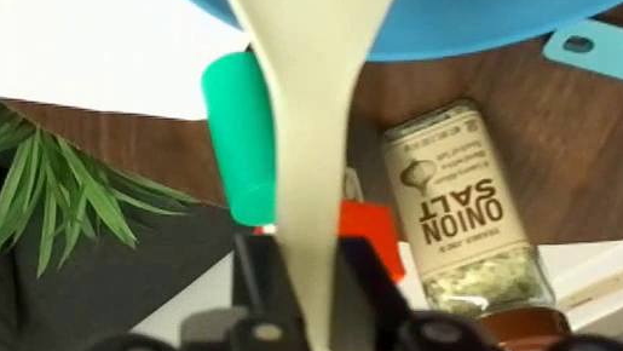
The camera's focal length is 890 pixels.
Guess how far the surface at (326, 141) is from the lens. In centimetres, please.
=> approximately 15.6 cm
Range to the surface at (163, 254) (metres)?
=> approximately 1.417 m
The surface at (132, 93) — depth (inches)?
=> approximately 13.2 in
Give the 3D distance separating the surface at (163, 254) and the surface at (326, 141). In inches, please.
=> approximately 50.8 in
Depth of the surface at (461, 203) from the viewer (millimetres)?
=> approximately 358 mm
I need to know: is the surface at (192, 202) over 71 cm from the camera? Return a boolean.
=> true
